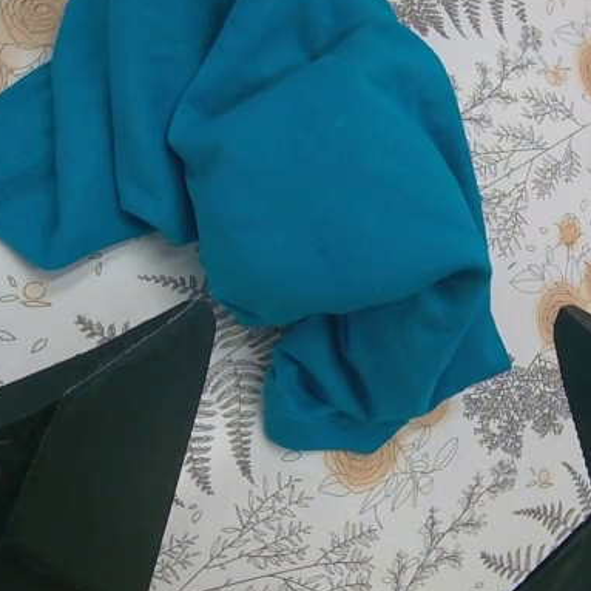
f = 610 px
What's the forward offset of the teal cloth at <233, 97> from the fingertips along the tool axis, in millimeters? Number only.
Answer:
115
Is the teal cloth at <233, 97> sitting left or right of the fingertips?
Answer:
left
